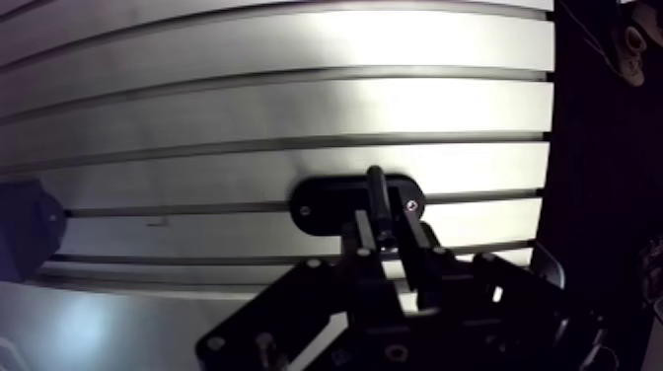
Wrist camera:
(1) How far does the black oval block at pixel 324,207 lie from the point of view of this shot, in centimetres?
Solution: 28.3
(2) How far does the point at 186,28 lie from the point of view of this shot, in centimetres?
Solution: 24.8
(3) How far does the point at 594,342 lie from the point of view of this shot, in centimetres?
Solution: 8.7
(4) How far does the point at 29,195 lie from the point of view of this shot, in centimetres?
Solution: 27.7
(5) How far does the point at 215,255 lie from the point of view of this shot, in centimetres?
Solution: 31.6
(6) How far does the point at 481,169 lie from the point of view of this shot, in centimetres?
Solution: 28.3
